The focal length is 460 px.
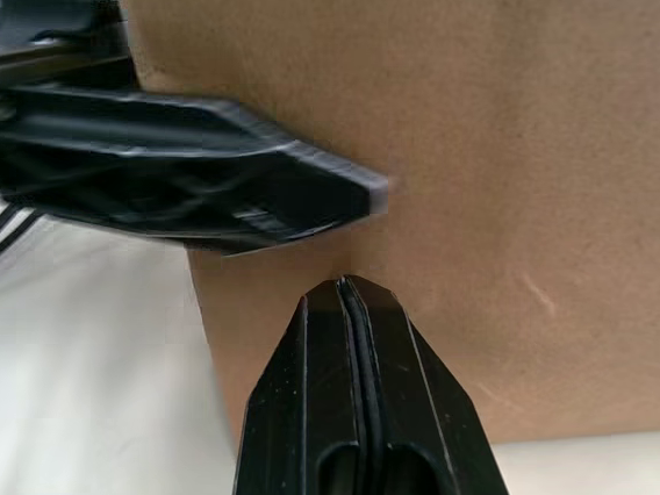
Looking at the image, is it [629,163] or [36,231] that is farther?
[36,231]

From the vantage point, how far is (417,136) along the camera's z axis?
0.256 ft

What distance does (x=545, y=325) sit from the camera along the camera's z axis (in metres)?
0.10

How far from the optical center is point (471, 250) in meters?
0.09

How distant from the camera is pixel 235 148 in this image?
0.240 feet

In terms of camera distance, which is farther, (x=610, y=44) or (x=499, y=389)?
(x=499, y=389)

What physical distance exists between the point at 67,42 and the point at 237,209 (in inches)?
2.22

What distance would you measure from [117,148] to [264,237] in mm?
29

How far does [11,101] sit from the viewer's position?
0.08 meters

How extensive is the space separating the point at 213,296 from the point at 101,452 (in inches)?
3.71

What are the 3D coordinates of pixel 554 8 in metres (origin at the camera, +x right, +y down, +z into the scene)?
(0.032, -0.034, 0.066)

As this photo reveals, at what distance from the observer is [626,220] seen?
0.09 m

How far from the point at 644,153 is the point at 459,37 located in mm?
37

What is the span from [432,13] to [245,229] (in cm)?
4.5

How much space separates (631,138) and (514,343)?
0.05m

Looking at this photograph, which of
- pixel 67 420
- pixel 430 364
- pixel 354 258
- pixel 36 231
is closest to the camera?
pixel 430 364

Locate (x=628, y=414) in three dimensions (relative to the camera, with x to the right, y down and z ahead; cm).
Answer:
(7.8, 4.4, 12.3)

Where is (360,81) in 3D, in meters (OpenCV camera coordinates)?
(0.005, -0.027, 0.074)

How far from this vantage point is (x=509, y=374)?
0.11 m

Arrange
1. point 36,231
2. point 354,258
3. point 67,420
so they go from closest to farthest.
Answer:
point 354,258 < point 67,420 < point 36,231

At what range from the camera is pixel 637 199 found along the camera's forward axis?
0.272 ft

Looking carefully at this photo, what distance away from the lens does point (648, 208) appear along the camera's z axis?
8.4cm

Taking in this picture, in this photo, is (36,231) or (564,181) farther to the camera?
(36,231)
